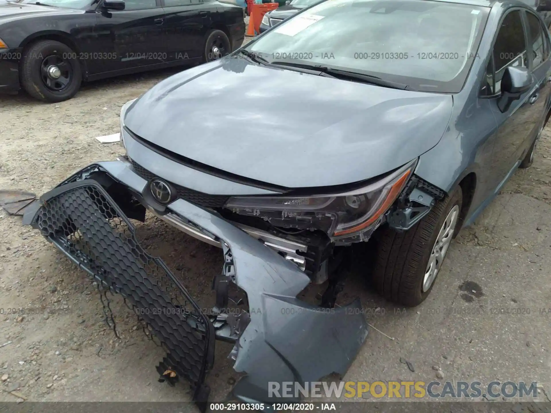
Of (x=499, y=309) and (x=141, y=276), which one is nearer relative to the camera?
(x=141, y=276)

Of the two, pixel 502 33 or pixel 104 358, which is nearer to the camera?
pixel 104 358

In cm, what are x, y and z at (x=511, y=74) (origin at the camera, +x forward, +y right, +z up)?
(236, 135, 76)

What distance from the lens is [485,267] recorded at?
2.82 m

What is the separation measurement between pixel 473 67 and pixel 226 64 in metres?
1.55

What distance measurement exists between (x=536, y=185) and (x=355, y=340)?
3.07m

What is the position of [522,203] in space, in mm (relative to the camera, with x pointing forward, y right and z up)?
(3650, 2191, 24)

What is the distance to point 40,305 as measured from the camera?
2.31m

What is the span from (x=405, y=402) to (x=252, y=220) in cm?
111

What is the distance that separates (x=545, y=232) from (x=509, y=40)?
4.99 ft

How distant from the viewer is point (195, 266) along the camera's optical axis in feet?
8.60

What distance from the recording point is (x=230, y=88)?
2365mm

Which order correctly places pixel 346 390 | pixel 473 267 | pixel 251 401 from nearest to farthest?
pixel 251 401
pixel 346 390
pixel 473 267

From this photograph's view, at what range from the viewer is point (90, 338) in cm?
213

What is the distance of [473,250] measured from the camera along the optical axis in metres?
2.99

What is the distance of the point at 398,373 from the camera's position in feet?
6.75

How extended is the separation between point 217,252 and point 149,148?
35.4 inches

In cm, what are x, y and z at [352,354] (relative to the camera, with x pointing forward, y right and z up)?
(192, 36, -69)

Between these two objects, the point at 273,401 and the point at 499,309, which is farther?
the point at 499,309

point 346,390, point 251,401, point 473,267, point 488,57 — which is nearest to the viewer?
point 251,401

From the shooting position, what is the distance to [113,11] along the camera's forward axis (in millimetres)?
5555

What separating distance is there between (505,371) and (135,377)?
1830 mm

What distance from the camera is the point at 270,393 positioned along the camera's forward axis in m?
1.65
